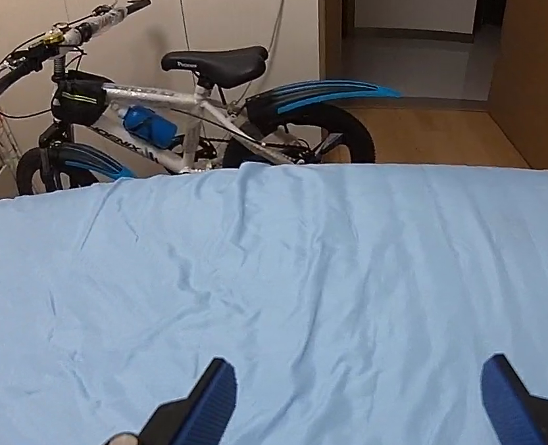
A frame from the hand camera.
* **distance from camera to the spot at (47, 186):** 1052 millimeters
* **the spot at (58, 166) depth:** 1027 millimeters
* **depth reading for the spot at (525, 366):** 365 millimeters
